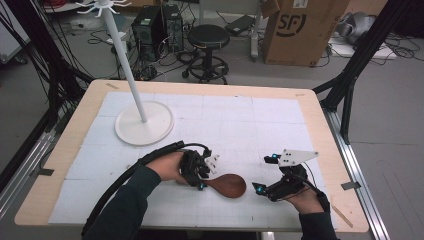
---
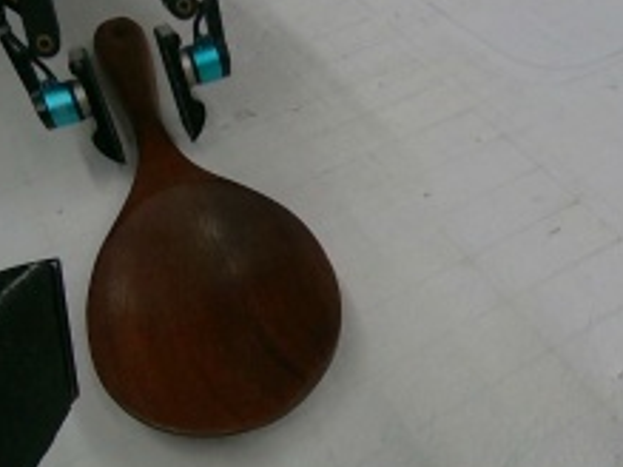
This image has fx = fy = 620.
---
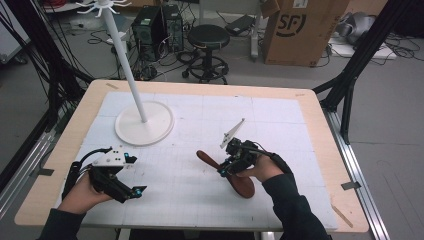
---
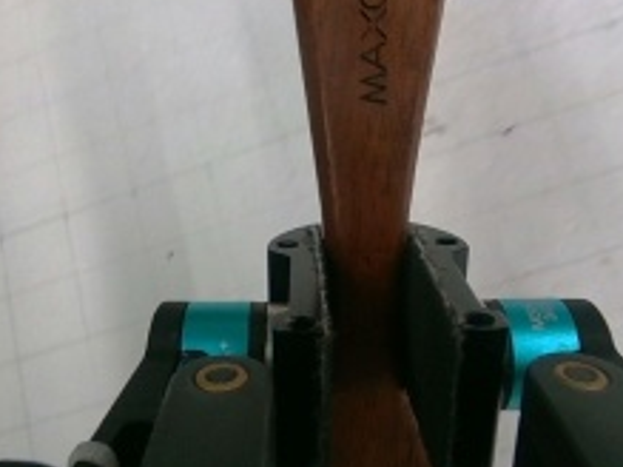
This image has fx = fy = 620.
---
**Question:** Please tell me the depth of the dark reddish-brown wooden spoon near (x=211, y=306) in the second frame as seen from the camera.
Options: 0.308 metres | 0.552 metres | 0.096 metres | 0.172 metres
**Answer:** 0.172 metres

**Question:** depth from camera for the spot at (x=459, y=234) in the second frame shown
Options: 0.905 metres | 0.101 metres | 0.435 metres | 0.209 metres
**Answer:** 0.209 metres

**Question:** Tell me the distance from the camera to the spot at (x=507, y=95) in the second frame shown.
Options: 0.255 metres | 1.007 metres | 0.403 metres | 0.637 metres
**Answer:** 0.255 metres

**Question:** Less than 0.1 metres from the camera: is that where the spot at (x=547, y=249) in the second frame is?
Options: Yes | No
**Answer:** No

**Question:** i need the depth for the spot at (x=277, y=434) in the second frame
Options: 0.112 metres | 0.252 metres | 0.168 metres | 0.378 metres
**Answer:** 0.168 metres

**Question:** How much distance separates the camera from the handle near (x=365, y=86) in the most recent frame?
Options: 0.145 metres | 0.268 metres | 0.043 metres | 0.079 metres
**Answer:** 0.079 metres

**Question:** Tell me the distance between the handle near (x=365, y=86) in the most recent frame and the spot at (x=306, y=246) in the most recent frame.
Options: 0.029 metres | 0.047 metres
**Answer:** 0.029 metres

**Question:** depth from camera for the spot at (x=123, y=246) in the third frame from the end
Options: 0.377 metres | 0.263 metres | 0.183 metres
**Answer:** 0.183 metres

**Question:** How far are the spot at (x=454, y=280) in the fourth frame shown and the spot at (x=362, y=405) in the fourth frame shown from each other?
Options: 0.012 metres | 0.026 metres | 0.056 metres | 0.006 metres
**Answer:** 0.026 metres

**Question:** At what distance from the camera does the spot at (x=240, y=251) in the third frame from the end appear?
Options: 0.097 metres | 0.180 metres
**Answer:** 0.180 metres

